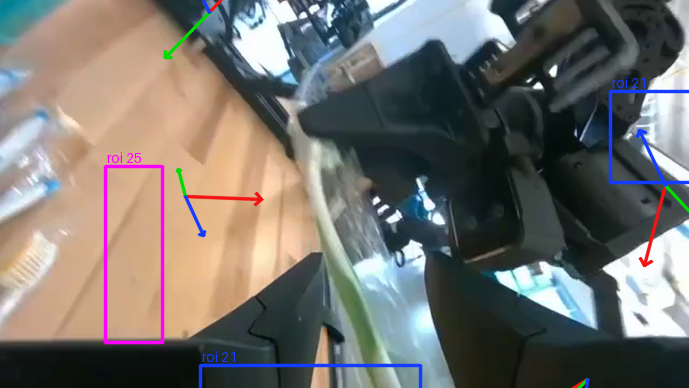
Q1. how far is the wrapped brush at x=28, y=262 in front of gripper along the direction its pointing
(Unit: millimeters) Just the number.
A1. 59

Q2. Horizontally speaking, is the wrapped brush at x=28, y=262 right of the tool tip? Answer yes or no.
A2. No.

